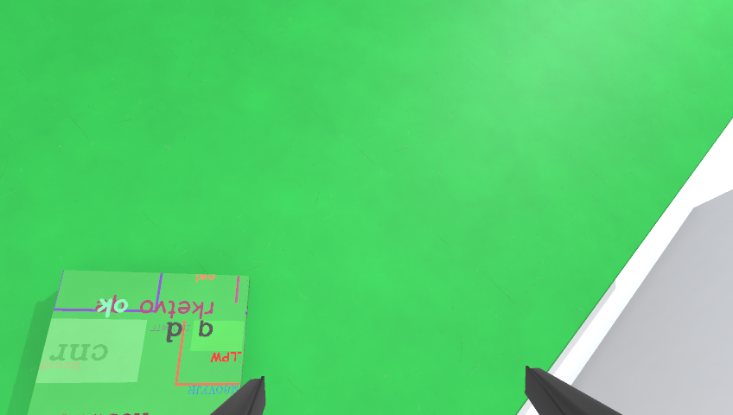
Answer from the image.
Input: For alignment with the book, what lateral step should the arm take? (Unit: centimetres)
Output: left: 16.6
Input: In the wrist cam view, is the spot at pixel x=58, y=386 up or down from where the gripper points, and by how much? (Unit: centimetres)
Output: down: 10.6
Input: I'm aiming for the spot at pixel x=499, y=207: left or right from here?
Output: right
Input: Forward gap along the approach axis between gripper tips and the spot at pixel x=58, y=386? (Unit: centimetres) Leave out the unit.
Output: 19.1
